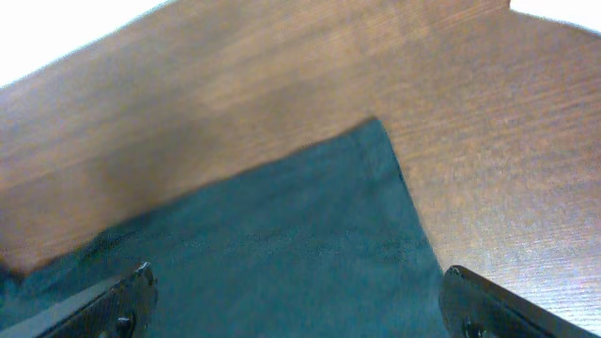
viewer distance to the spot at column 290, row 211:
0.274 m
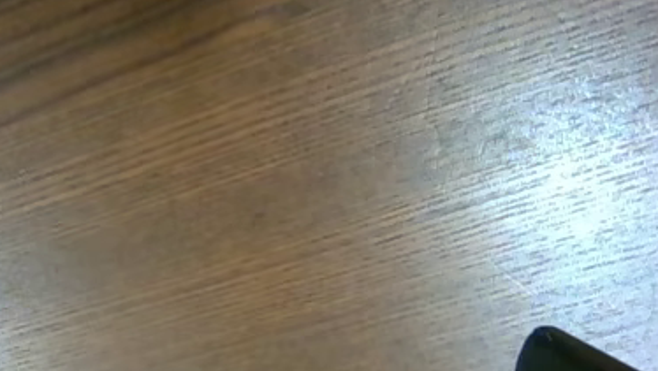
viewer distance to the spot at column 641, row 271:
0.201 m
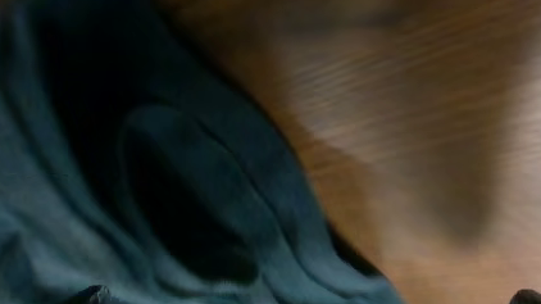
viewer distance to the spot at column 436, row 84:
0.083 m
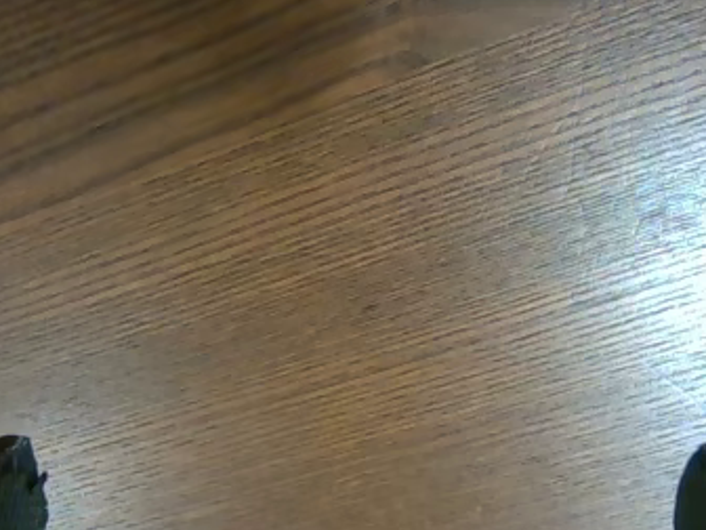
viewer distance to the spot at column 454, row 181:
0.160 m
